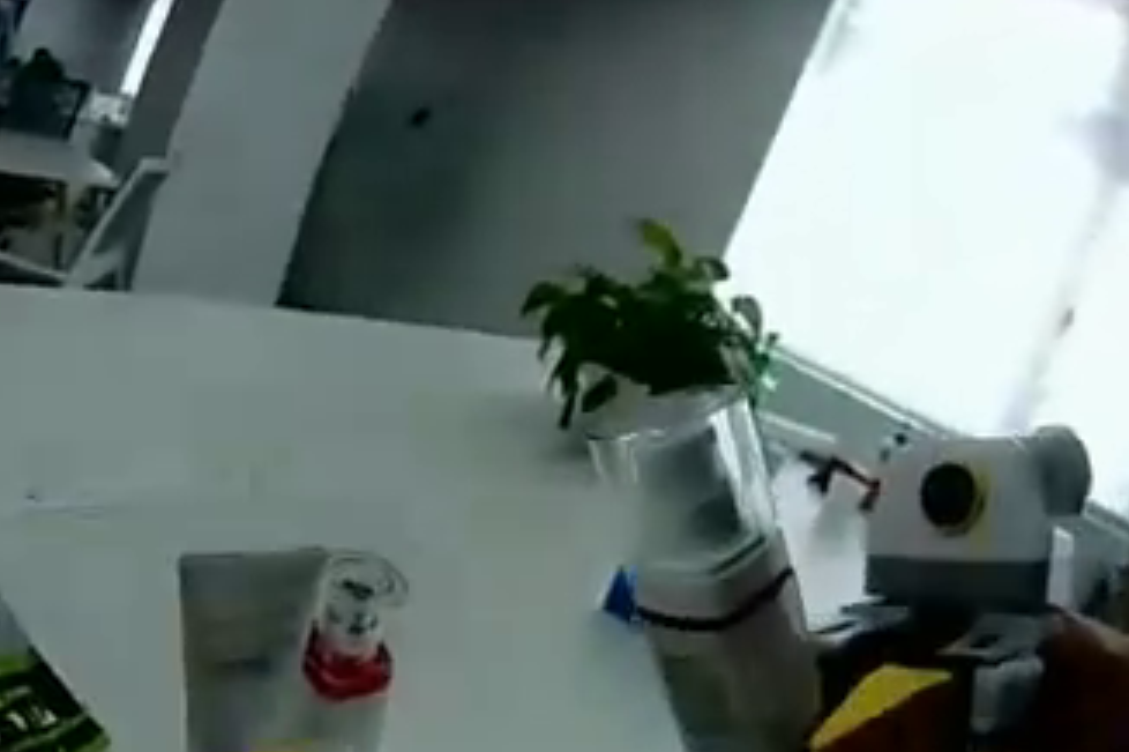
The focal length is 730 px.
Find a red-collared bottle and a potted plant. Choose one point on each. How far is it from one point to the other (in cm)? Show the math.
Red-collared bottle: at (348, 660), depth ≈ 27.1 cm
Potted plant: at (649, 330), depth ≈ 107.1 cm
Offset in the image plane ≈ 27.9 cm
Depth offset = 107.1 - 27.1 = 80.0 cm
Straight-line distance = sqrt(offset in the image plane^2 + depth offset^2) = sqrt(27.9^2 + 80.0^2) = 84.7 cm
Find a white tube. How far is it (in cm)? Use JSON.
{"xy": [244, 653], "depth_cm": 22.3}
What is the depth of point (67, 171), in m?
1.719
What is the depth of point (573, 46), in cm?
292.6
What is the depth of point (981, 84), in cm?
221.6
